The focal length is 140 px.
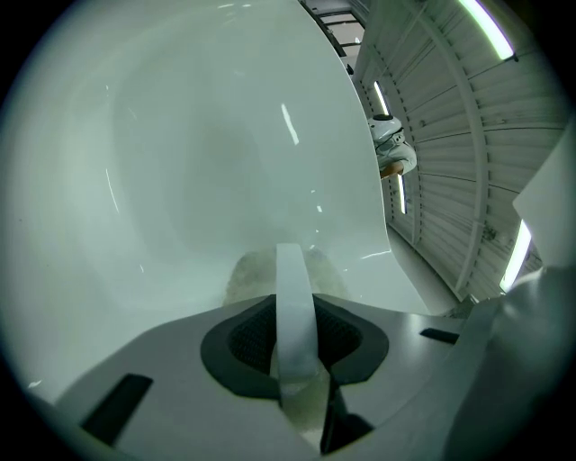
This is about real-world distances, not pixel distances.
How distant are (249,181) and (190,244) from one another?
13.3cm

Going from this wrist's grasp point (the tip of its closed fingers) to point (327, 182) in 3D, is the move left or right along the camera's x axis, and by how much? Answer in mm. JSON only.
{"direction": "right", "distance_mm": 51}

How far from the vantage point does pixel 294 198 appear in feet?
0.648

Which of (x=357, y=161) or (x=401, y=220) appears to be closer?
(x=357, y=161)

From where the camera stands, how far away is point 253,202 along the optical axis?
0.188 m

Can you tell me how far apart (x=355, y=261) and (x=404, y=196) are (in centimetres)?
447.1

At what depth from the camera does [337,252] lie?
0.577 ft

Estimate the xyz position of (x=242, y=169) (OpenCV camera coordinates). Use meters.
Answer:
(-0.062, -0.082, 0.173)

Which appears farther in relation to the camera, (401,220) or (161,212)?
(401,220)

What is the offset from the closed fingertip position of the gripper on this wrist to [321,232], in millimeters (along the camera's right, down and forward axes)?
(35, -49, 59)

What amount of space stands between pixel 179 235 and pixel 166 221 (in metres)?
0.033

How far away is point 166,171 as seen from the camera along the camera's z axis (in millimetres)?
154

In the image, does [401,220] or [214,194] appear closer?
[214,194]

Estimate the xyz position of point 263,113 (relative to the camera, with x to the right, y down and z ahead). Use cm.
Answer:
(-3.4, -15.9, 15.2)

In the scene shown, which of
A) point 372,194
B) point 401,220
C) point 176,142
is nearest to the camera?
point 176,142

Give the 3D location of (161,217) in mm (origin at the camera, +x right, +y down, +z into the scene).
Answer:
(-199, -19, 169)

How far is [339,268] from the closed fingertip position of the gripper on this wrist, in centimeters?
9.3

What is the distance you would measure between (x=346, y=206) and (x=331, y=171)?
0.061 meters

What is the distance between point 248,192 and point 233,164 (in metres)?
0.044

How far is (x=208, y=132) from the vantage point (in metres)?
0.149

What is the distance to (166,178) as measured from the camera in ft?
0.513

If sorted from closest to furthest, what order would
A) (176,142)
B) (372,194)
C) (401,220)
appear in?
(176,142) < (372,194) < (401,220)

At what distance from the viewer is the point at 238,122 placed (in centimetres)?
15.1

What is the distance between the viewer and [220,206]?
0.597 feet

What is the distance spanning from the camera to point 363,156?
0.183m

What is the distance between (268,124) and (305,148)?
0.061 meters
